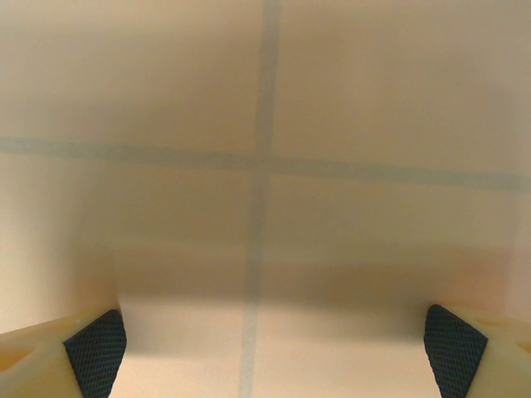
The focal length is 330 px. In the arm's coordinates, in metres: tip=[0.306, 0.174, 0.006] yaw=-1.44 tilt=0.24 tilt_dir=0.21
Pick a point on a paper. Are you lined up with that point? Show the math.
Paper: at (265, 207)
Going straight down, the gripper lands at: (272, 323)
Gap right in the image ~ -0.001 m
Gap up in the image ~ 0.034 m
Image right, in the arm's axes = (cos(yaw), sin(yaw)) = (cos(-1.44), sin(-1.44)) = (0.130, -0.991)
Image up, in the arm's axes = (-sin(yaw), cos(yaw)) = (0.991, 0.130)
Move = gap right * image right + gap up * image up = -0.001 * (0.130, -0.991) + 0.034 * (0.991, 0.130) = (0.034, 0.005) m
New position = tip + move = (0.306, 0.174) + (0.034, 0.005) = (0.340, 0.179) m
Distance to move = sqrt(0.034**2 + 0.005**2) = 0.034 m
Lined up (within 0.02 m)? 0.034 >= 0.02, so no
